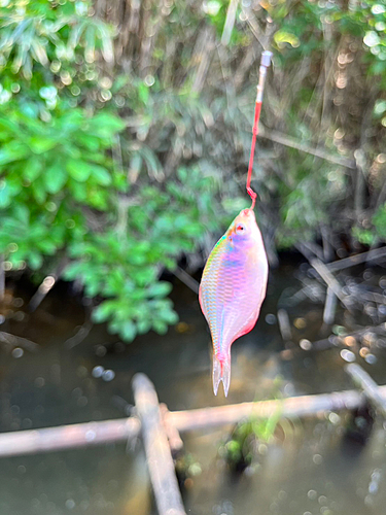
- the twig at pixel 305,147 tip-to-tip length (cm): 32.0
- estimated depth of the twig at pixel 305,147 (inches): 60.3
